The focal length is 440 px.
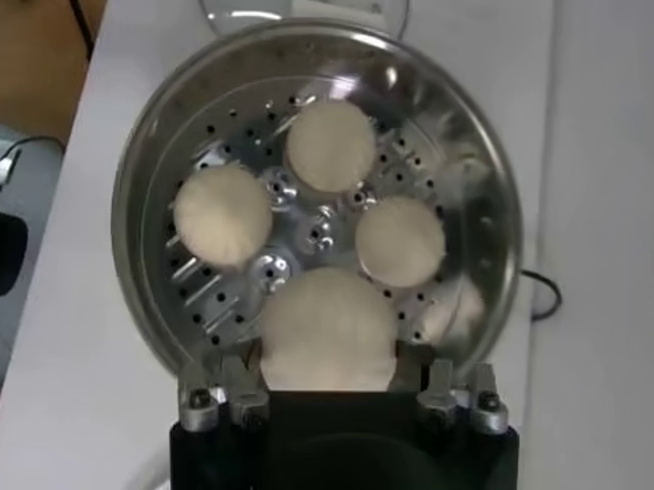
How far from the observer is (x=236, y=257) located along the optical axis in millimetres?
325

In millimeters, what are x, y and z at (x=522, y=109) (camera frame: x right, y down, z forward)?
(269, -186, 611)

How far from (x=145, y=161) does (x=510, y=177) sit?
270 millimetres

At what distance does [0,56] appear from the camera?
114.8cm

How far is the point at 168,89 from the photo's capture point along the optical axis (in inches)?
11.50

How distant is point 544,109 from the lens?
2.033 feet

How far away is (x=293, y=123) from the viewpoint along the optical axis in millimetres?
352

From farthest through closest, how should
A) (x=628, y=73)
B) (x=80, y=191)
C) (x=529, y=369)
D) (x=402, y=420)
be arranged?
(x=628, y=73) > (x=529, y=369) > (x=80, y=191) > (x=402, y=420)

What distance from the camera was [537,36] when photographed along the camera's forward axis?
0.635 meters

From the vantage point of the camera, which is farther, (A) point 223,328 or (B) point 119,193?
(A) point 223,328

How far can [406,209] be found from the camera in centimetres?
34.1

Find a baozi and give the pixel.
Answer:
[325, 329]

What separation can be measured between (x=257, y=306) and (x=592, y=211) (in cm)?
49.5

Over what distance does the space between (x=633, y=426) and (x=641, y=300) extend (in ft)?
0.541

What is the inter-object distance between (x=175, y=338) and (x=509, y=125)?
1.687ft

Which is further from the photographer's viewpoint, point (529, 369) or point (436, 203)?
point (529, 369)

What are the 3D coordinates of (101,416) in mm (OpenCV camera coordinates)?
(-236, 179, 443)

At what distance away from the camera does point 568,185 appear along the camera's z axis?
59.3cm
